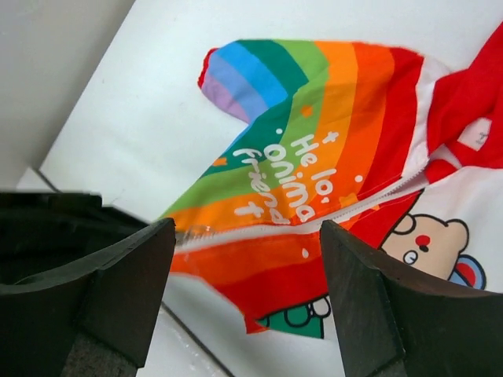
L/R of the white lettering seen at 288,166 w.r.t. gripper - right
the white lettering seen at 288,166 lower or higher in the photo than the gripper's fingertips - higher
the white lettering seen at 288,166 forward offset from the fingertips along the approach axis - 0.18 meters
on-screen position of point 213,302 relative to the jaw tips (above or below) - below
